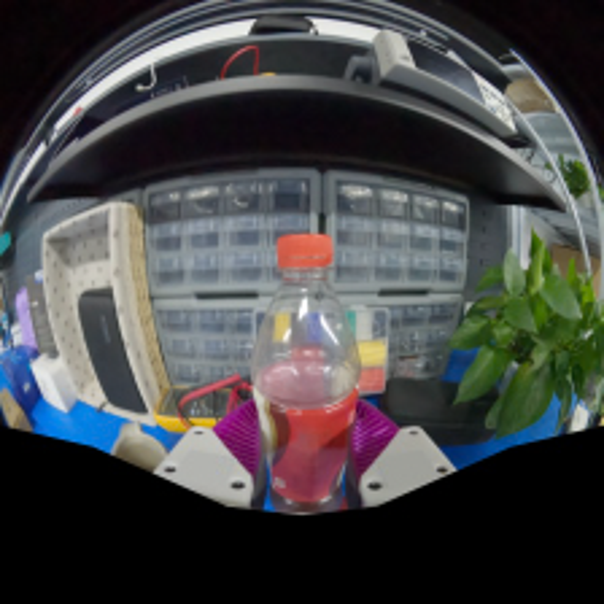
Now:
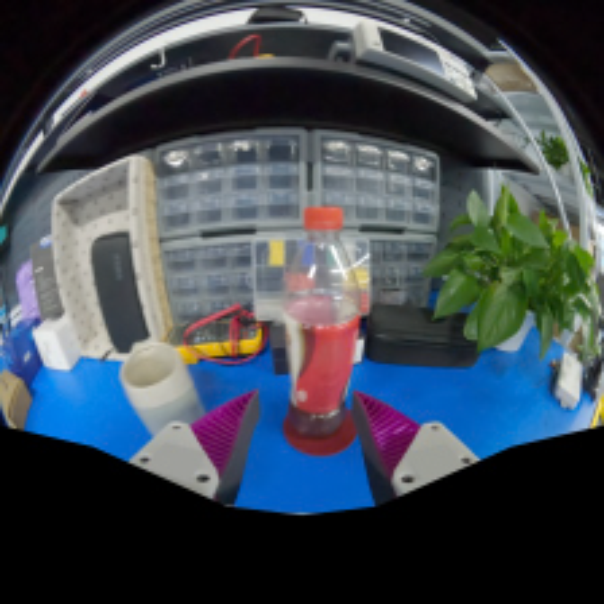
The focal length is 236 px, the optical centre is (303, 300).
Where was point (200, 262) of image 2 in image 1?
[197, 325]
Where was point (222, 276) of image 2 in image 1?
[221, 342]
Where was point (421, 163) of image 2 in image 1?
[451, 209]
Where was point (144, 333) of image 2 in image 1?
[137, 396]
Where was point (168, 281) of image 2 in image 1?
[162, 342]
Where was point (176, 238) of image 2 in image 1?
[169, 297]
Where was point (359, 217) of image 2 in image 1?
[379, 278]
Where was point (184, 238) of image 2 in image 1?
[178, 298]
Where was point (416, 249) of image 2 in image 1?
[440, 311]
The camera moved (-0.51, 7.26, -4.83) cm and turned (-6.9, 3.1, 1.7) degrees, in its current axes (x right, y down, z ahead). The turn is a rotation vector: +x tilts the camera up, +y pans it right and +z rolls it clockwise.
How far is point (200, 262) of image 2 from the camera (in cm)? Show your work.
Match in image 1: (197, 325)
Lens distortion: too large to triangulate
Estimated depth ~ 38.9 cm
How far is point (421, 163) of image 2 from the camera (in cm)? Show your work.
Match in image 1: (451, 209)
Lens distortion: too large to triangulate
Estimated depth ~ 37.4 cm
